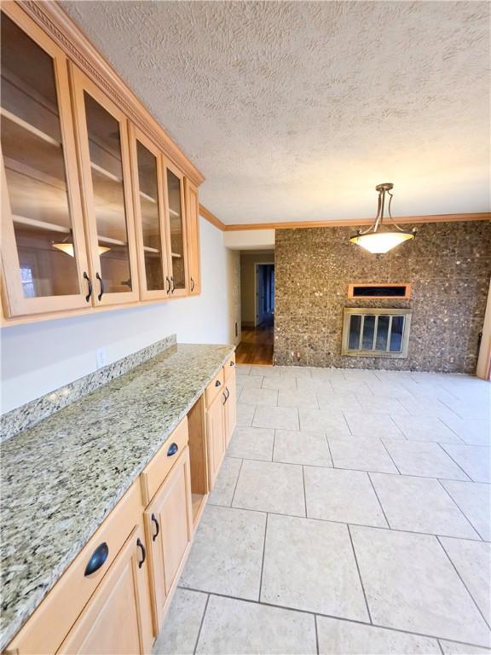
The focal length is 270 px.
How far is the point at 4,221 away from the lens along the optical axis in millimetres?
759

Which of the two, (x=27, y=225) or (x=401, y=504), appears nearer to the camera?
(x=27, y=225)

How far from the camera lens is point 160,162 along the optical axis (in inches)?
64.5

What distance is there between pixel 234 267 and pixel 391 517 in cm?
454

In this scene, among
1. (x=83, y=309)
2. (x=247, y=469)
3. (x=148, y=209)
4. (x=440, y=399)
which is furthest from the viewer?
(x=440, y=399)

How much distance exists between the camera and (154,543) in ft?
3.41

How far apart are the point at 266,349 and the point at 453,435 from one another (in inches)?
141

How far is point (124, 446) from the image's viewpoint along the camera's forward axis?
3.24ft

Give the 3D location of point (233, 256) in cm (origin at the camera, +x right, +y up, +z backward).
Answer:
(-24, 138, -516)

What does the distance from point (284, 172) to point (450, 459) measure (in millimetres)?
2807

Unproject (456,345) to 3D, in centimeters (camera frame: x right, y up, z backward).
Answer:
(329, -29, -416)

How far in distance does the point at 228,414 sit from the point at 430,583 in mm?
1524

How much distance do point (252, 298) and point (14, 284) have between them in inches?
278

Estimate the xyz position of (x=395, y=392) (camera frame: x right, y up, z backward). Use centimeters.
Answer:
(200, -87, -356)

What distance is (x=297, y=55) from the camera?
1.07 m

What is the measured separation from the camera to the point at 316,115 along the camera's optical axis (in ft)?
4.81

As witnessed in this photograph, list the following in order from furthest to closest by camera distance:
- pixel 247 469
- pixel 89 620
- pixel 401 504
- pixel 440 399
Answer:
pixel 440 399, pixel 247 469, pixel 401 504, pixel 89 620

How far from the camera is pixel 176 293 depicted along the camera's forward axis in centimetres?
187

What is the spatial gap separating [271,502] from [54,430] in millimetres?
1456

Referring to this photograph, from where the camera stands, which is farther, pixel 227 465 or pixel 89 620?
pixel 227 465

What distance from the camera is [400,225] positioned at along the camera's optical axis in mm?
3977

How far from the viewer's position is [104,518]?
739mm

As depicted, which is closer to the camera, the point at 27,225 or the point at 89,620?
the point at 89,620
